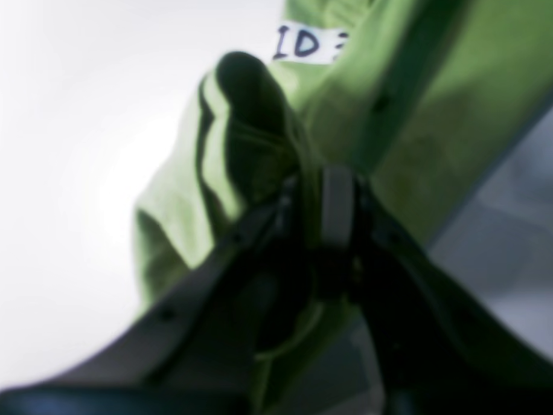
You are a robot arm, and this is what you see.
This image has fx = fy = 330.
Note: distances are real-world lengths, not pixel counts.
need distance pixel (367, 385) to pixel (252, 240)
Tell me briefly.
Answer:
Pixel (367, 385) and pixel (252, 240) sit about 14.5 centimetres from each other.
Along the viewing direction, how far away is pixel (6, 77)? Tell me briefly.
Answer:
Pixel (6, 77) sits 29.3 centimetres from the camera.
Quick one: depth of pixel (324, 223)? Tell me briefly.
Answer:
The range from the camera to pixel (324, 223) is 9.6 centimetres.
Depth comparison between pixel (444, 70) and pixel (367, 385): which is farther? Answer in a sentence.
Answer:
Between pixel (444, 70) and pixel (367, 385), the object deeper in the scene is pixel (367, 385).
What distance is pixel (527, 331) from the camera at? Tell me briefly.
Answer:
Pixel (527, 331) has a depth from the camera of 15.6 centimetres.
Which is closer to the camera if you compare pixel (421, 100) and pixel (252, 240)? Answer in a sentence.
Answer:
From the camera's viewpoint, the closer of pixel (421, 100) and pixel (252, 240) is pixel (252, 240).
